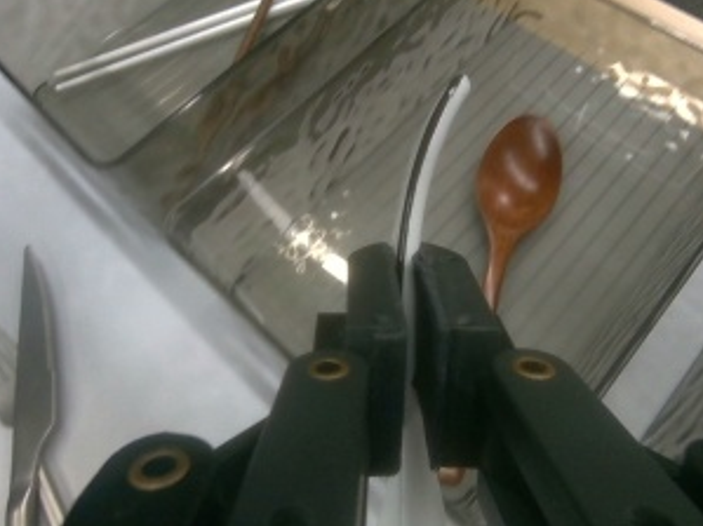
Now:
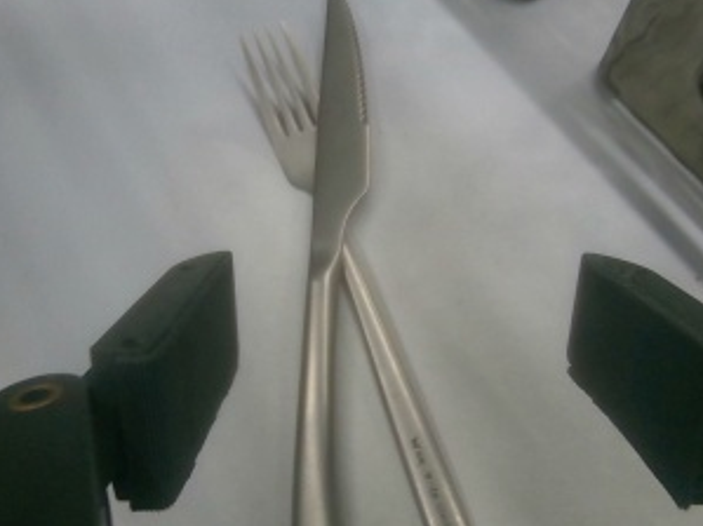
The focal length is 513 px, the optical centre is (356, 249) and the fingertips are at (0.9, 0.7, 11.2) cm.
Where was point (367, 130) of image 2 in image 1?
[54, 374]
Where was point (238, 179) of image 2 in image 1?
out of view
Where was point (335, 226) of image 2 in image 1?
[30, 457]
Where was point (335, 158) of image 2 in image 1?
[27, 401]
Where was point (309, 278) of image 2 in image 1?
[8, 509]
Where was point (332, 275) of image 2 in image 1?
[29, 500]
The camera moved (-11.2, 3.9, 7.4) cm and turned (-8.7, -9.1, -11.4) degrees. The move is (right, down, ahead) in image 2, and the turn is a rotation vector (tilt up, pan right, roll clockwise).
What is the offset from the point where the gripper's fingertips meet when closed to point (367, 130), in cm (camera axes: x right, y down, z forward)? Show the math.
Same point in image 1: (54, 374)
Lens distortion: small
Without the rotation = (54, 374) rotated by (8.7, 9.1, 11.4) degrees = (149, 240)
Disparity in x = 149 - 367 = -218 px
Pixels from centre = 149 - 356 = -207 px
Depth = (focal length · move right - pixels from centre · move ahead) / disparity = (513 · (-11.2) - (-207) · 7.4) / (-218) = (-5745.6 - (-1531.8)) / (-218) = -4213.8 / (-218) = 19.3 cm
Right of the camera = (x - centre x) · depth / focal length = (367 - 356) · 19.3 / 513 = 0.4 cm
Down from the camera = (y - centre y) · depth / focal length = (130 - 249) · 19.3 / 513 = -4.5 cm
From the fingertips = (right, down, depth) - fingertips = (0.4, -4.5, 19.3) - (0.9, 0.7, 11.2) = (-0.5, -5.2, 8.1) cm
Would the fingertips close on that exact spot? no
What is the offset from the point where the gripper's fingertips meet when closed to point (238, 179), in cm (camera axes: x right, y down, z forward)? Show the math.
Same point in image 1: out of view, so can't triangulate
Depth ≈ 20.0 cm
Right of the camera = (x - centre x) · depth / focal length = (238 - 356) · 20.0 / 513 = -4.6 cm
Down from the camera = (y - centre y) · depth / focal length = (179 - 249) · 20.0 / 513 = -2.7 cm
From the fingertips = (right, down, depth) - fingertips = (-4.6, -2.7, 20.0) - (0.9, 0.7, 11.2) = (-5.5, -3.4, 8.8) cm
Would the fingertips close on that exact spot? no
